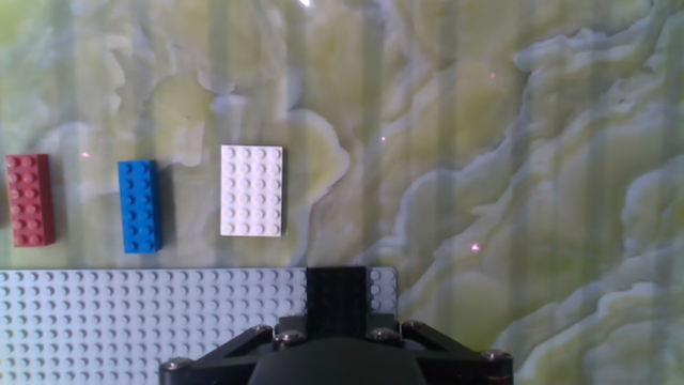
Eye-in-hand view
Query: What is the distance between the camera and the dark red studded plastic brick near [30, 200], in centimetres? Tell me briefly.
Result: It's 24.7 centimetres away.
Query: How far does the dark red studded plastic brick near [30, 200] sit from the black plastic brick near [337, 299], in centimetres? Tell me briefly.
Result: Somewhere around 16.5 centimetres.
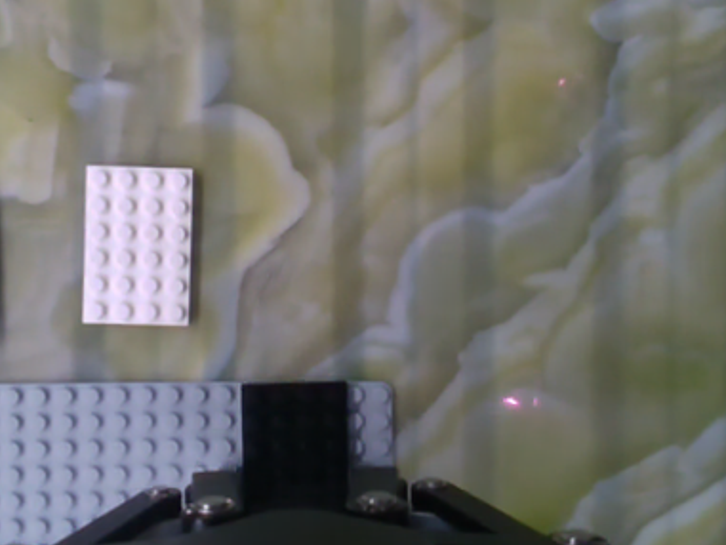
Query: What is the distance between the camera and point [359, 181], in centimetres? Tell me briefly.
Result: It's 26.3 centimetres away.
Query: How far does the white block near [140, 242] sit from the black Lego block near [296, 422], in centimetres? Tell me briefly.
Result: Somewhere around 7.1 centimetres.
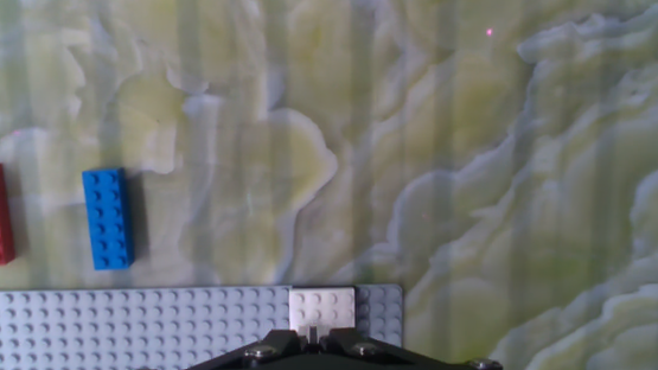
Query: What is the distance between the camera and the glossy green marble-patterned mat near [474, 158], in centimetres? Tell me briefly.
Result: It's 26.2 centimetres away.
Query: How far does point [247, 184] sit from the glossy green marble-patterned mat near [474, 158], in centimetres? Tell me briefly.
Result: Somewhere around 11.2 centimetres.
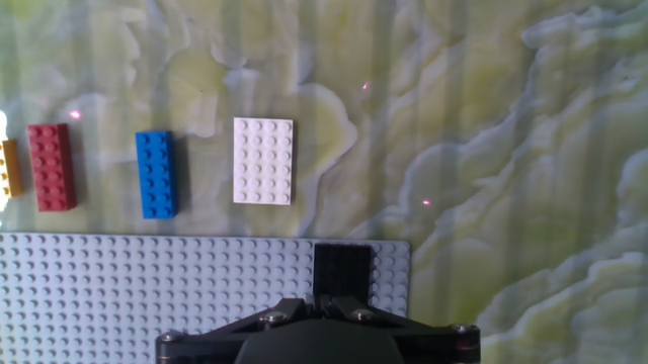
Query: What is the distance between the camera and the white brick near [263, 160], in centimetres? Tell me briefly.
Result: It's 25.2 centimetres away.
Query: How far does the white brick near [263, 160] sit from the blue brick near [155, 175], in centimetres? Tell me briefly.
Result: Somewhere around 5.8 centimetres.
